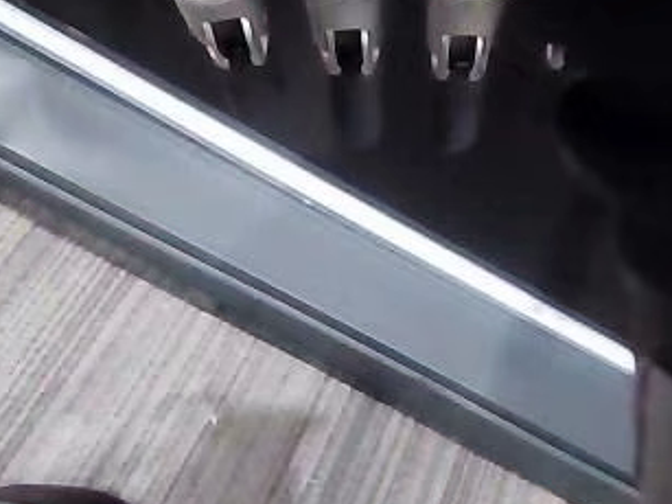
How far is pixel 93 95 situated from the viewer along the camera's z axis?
0.518 m

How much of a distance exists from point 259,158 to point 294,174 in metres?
0.027

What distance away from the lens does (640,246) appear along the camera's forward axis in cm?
7.0

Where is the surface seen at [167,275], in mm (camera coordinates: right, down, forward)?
(-141, 20, 596)

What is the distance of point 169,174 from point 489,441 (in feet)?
1.114

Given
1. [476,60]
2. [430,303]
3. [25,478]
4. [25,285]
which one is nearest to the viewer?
[476,60]

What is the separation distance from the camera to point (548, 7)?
6.6 centimetres

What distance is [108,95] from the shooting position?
20.26 inches

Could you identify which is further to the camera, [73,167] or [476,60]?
[73,167]

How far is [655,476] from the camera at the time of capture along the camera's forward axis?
0.083m

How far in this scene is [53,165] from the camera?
0.495 metres

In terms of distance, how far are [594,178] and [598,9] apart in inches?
0.72

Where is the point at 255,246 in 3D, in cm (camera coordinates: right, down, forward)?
(-5.5, -0.4, 48.7)

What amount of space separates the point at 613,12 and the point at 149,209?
455 millimetres

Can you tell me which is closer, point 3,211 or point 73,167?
point 73,167

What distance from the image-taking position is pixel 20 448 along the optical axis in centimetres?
53.6

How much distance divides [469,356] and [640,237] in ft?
1.380

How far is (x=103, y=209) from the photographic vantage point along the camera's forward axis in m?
0.488

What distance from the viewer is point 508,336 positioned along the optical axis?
487mm

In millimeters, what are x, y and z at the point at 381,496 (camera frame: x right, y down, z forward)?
(40, 209, 559)

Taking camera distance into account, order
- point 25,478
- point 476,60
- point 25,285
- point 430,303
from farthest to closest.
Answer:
point 25,285 > point 25,478 > point 430,303 > point 476,60

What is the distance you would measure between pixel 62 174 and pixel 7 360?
0.552 feet

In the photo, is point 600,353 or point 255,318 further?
point 255,318
